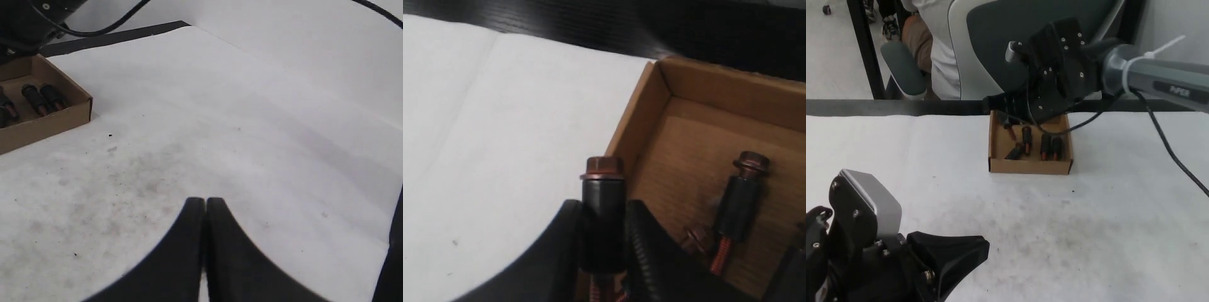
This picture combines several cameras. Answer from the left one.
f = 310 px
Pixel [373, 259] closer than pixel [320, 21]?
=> Yes.
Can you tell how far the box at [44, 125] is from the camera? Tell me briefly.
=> 0.389 m or so.
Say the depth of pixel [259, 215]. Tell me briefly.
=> Depth: 0.376 m.
